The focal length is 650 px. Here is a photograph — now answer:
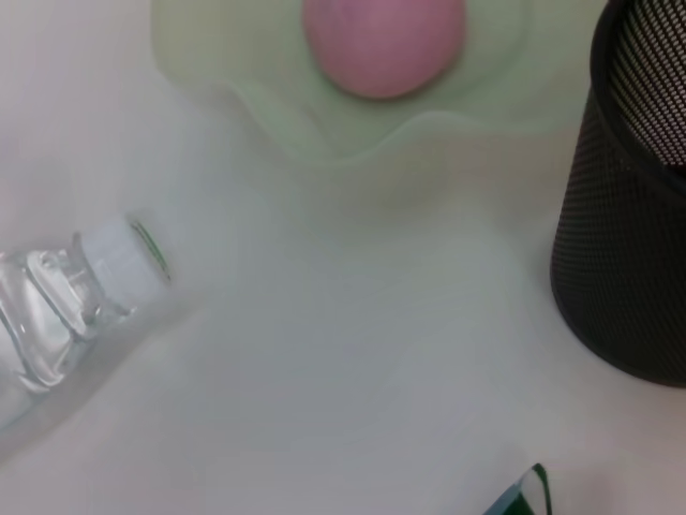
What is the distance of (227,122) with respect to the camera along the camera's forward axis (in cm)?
29.2

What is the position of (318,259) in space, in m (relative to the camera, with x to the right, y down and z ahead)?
(-0.012, 0.000, 0.250)

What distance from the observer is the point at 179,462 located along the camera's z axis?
0.222 meters

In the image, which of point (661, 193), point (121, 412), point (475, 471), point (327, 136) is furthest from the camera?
point (327, 136)

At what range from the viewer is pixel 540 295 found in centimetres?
22.8

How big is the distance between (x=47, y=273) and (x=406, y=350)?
0.402ft

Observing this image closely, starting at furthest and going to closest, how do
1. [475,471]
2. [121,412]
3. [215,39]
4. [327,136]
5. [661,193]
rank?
[215,39]
[327,136]
[121,412]
[475,471]
[661,193]

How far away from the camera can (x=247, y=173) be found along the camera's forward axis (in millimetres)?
277

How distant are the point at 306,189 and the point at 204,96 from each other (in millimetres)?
77

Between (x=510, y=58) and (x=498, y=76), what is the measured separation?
0.42 inches

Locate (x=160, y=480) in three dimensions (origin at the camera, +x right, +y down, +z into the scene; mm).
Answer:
(-64, 75, 221)

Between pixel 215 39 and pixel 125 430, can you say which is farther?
pixel 215 39

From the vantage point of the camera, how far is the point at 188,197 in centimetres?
27.5

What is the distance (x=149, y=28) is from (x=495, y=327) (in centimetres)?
23.2

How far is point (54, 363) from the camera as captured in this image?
21.9 centimetres

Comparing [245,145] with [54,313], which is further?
[245,145]

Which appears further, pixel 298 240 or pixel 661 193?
pixel 298 240

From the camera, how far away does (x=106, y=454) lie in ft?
0.748

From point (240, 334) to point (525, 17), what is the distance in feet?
0.602

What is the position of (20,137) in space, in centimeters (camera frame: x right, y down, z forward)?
(-15.6, -5.7, 31.1)

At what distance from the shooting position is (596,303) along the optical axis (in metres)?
0.199

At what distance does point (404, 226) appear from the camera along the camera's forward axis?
0.822 feet

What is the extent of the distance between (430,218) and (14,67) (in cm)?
23.5
